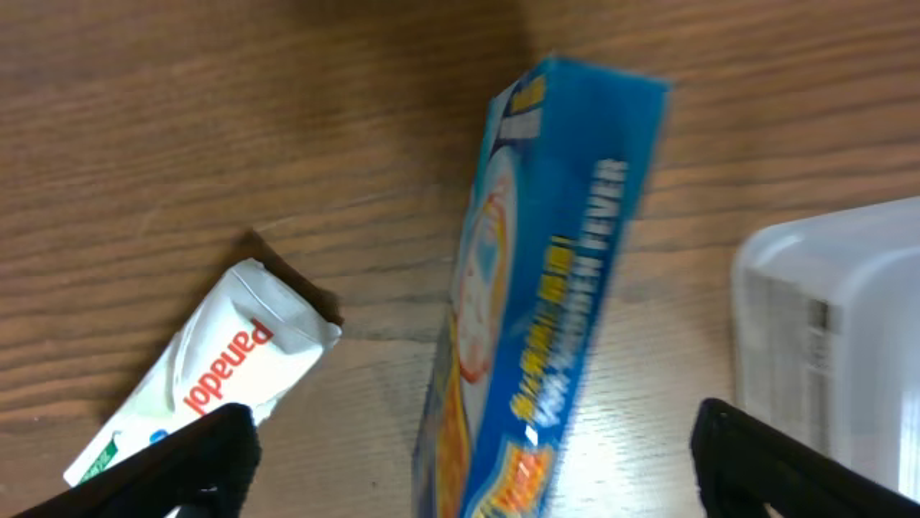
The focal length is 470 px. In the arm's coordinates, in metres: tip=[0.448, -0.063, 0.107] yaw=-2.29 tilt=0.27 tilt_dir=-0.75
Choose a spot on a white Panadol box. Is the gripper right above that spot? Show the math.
White Panadol box: at (201, 377)
Going straight down, the gripper lands at: (458, 360)
Offset right in the image ≈ -0.100 m
Offset up in the image ≈ -0.030 m
Image right, in the arm's axes = (cos(yaw), sin(yaw)) = (cos(-2.29), sin(-2.29)) = (-0.659, -0.752)
Image up, in the arm's axes = (-sin(yaw), cos(yaw)) = (0.752, -0.659)
Move = offset right × image right + offset up × image up = -0.100 × (-0.659, -0.752) + (-0.030) × (0.752, -0.659) = (0.043, 0.095) m
New position = tip + move = (0.448, -0.063) + (0.043, 0.095) = (0.491, 0.032) m
Distance to move = √(0.043² + 0.095²) = 0.104 m
Lined up (within 0.02 m)? 0.104 ≥ 0.02, so no
